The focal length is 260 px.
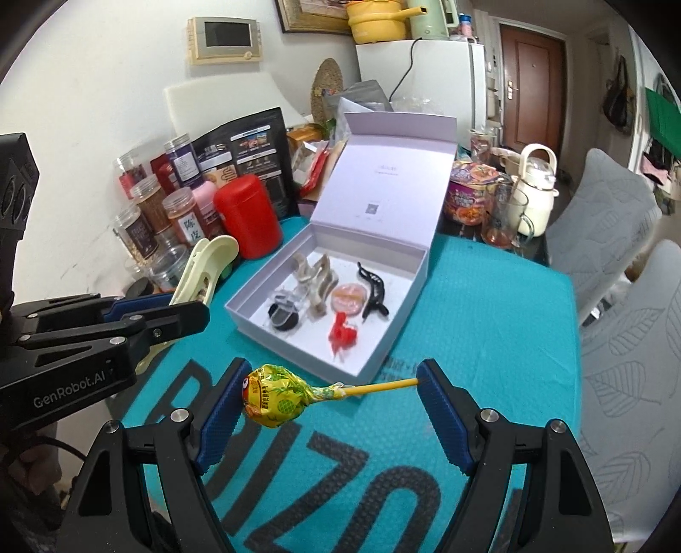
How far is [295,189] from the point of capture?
545 mm

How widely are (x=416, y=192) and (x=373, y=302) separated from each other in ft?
0.64

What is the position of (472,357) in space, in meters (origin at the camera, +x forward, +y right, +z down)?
(0.299, 0.178, 0.087)

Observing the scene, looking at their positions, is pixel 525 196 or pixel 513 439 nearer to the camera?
pixel 513 439

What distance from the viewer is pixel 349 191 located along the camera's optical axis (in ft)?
1.46

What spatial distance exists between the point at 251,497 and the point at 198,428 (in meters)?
0.25

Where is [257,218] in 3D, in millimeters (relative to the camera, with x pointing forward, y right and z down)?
(466, -147, -136)

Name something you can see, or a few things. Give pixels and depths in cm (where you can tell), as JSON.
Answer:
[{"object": "red clip", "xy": [341, 334], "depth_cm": 33.8}, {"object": "box", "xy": [298, 347]}, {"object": "yellow-wrapped lollipop", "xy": [277, 396], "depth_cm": 9.2}, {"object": "noodle cup", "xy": [466, 195], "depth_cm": 44.5}, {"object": "teal mat", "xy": [490, 319], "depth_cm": 32.8}, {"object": "glass mug", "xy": [505, 216]}]

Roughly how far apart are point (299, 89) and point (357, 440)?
0.96 meters

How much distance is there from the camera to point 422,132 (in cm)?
40.2

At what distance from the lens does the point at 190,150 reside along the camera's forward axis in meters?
0.40

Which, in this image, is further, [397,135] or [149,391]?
[397,135]

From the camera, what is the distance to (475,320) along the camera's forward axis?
33.3 centimetres

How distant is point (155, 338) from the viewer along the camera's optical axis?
104mm

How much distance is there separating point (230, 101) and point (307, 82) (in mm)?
357

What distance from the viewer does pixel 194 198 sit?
399 mm

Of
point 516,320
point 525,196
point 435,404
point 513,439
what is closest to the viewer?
point 513,439

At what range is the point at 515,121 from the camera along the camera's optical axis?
236.5cm
